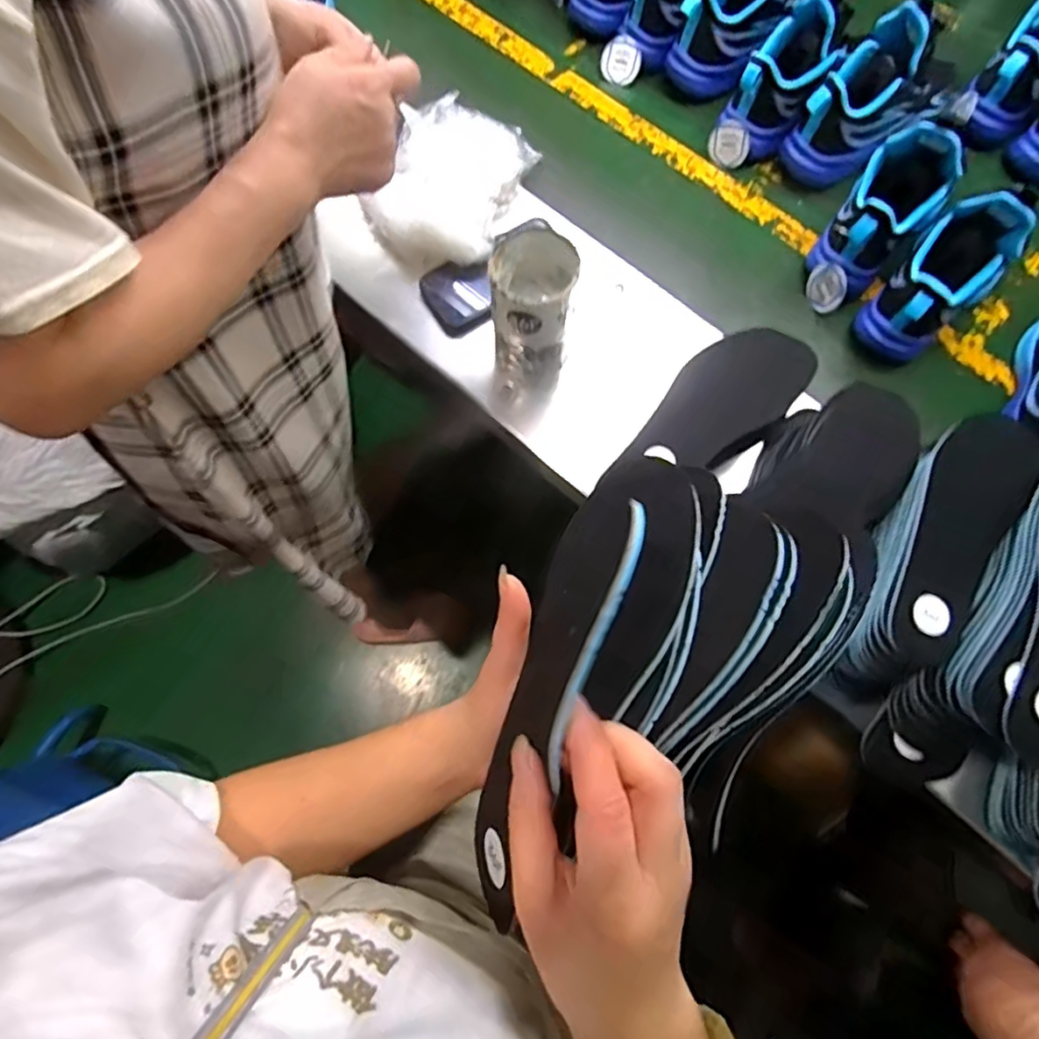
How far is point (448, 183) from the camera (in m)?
0.66
